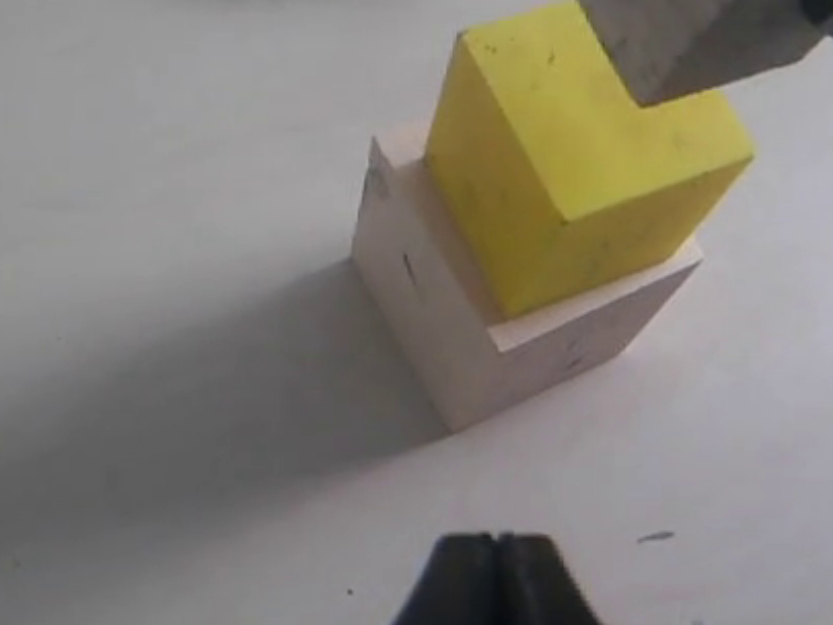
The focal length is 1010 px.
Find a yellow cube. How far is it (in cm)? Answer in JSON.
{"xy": [572, 186], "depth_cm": 24.9}
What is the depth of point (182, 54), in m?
0.403
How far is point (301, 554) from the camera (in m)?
0.334
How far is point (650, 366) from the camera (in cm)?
39.1
